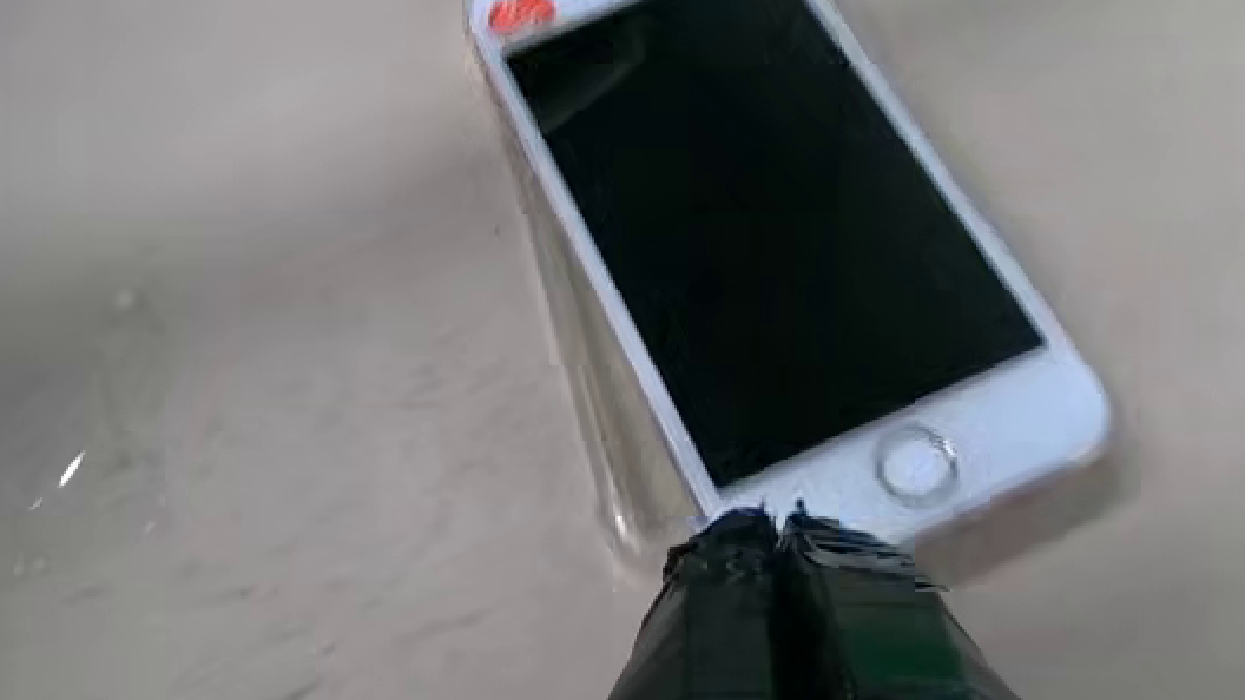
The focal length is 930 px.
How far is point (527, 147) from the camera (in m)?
0.157
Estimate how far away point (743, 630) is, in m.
0.072
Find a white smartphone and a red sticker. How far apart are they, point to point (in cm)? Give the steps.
White smartphone: at (842, 347), depth ≈ 13.8 cm
Red sticker: at (529, 8), depth ≈ 16.7 cm
Gap in the image plane ≈ 8.3 cm
Depth gap = 16.7 - 13.8 = 2.9 cm
Total distance = sqrt(gap in the image plane^2 + depth gap^2) = sqrt(8.3^2 + 2.9^2) = 8.8 cm
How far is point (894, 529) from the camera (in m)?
0.128
